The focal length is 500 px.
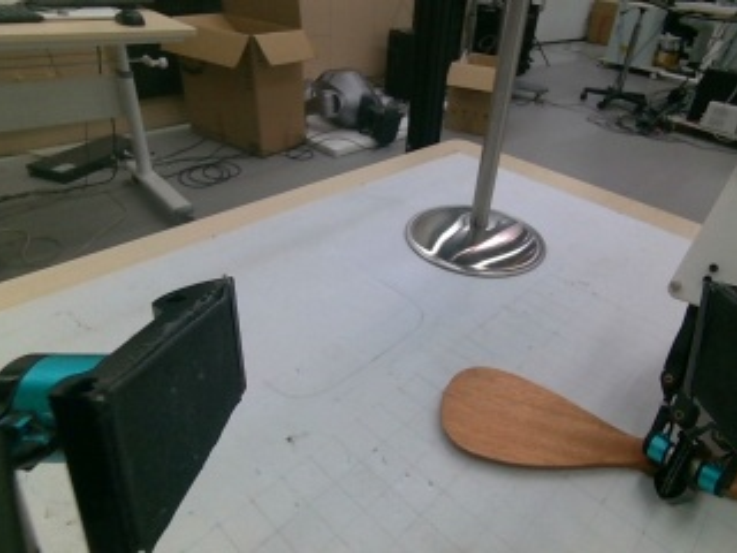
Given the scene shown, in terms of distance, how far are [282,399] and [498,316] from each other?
191 mm

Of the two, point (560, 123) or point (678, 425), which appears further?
point (560, 123)

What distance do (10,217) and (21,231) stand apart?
0.396ft

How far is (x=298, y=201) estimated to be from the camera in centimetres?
58.0

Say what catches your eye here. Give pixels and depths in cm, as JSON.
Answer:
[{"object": "paddle", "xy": [526, 420], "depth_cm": 31.7}]

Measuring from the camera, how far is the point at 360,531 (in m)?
0.264

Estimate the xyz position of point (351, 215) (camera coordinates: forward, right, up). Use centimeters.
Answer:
(55.7, -1.8, 6.7)

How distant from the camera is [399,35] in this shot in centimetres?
304.4

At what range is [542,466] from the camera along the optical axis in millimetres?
291

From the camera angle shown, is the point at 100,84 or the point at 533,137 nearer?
the point at 100,84

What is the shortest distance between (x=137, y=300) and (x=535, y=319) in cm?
32.9

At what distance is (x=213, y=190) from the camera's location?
205.0 centimetres

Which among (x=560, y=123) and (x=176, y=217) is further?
(x=560, y=123)

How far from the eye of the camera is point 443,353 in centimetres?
37.8

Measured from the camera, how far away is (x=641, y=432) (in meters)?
0.317

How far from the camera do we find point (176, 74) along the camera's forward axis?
2.496 m

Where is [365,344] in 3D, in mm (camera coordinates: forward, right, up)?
(384, -2, -52)

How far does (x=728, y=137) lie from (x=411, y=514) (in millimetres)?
3543
